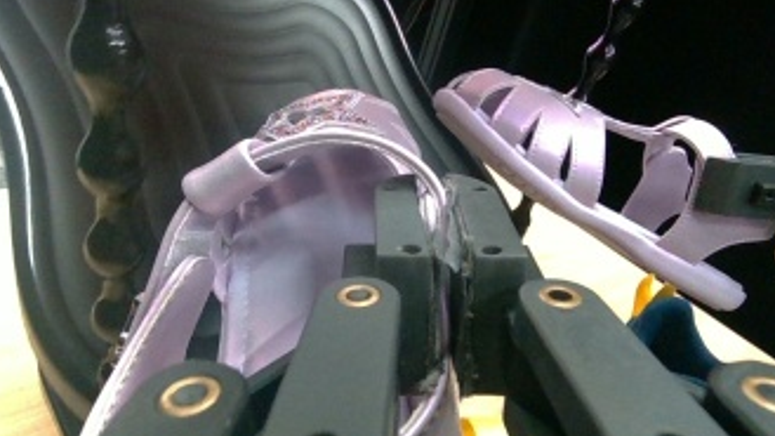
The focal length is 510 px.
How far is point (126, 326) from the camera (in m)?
0.156
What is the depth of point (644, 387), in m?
0.059
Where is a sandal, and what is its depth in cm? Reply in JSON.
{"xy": [531, 130], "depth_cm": 21.7}
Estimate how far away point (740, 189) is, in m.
0.210
